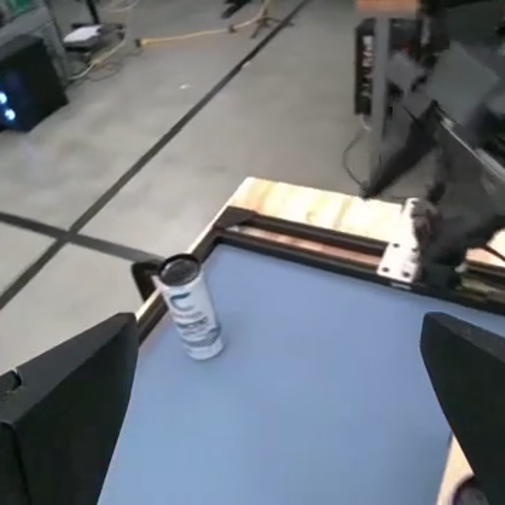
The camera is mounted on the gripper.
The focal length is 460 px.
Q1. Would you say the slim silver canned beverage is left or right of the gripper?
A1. left

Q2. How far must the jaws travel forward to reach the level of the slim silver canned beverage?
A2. roughly 0.412 metres

